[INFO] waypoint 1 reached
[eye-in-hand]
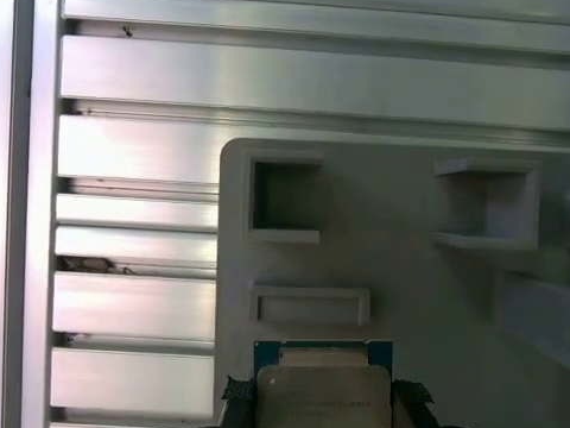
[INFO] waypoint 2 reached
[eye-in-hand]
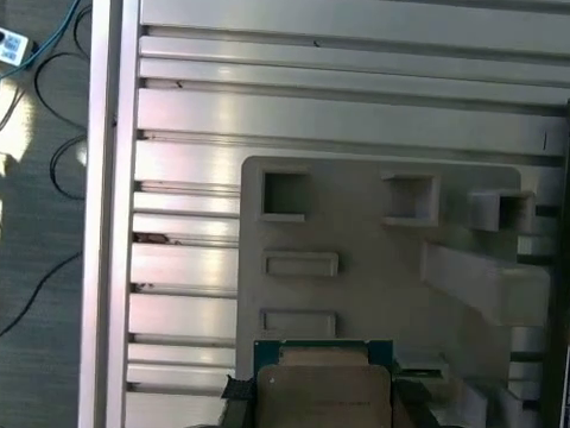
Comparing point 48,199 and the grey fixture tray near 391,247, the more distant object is point 48,199.
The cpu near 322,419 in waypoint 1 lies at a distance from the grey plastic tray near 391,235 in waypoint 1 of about 11.1 cm.
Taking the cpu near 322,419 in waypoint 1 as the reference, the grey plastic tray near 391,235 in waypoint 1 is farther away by 8.7 cm.
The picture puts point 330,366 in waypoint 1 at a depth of 14.9 cm.
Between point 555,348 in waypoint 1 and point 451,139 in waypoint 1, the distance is 11.0 cm.
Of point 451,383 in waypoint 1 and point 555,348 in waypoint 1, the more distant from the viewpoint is point 451,383 in waypoint 1.
